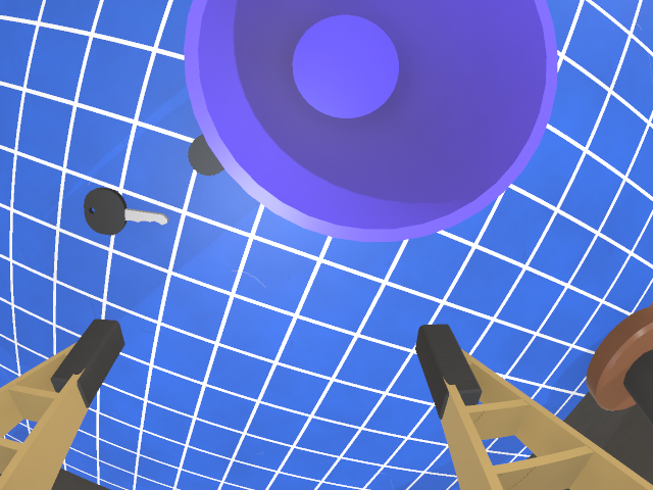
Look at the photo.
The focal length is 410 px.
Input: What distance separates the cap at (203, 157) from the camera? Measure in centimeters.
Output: 17.6 centimeters
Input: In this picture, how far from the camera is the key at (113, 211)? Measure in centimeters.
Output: 20.1 centimeters
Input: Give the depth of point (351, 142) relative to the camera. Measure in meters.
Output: 0.148 meters
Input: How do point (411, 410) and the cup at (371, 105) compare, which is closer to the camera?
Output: The cup at (371, 105)
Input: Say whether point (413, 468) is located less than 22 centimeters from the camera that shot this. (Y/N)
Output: N
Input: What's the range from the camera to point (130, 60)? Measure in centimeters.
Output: 17.2 centimeters
